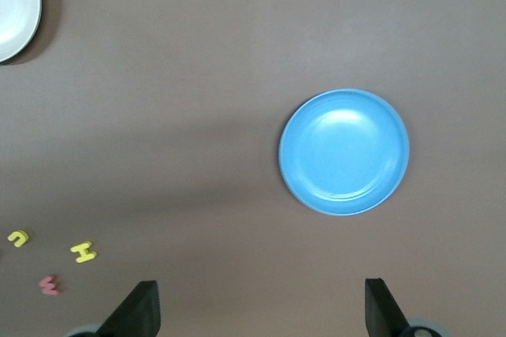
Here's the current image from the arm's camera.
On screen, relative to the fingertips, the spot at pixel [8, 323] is lower.
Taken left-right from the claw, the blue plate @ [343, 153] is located 106 mm to the right.
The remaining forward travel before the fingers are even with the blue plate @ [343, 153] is 399 mm.
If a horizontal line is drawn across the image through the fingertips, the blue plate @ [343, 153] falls above it.
